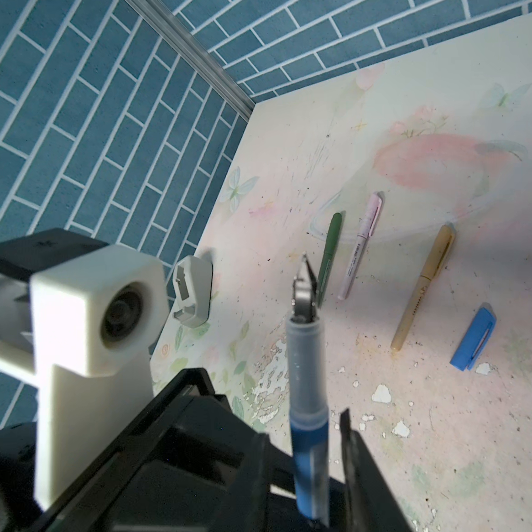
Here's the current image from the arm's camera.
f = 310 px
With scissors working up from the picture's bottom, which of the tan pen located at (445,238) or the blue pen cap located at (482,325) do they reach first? the blue pen cap
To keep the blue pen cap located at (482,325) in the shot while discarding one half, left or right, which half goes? left
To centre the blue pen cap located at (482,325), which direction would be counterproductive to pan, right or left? left
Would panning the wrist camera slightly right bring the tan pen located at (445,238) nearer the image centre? yes
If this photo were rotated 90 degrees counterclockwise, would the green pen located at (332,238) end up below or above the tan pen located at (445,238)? below
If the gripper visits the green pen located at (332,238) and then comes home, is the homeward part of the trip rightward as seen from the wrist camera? no
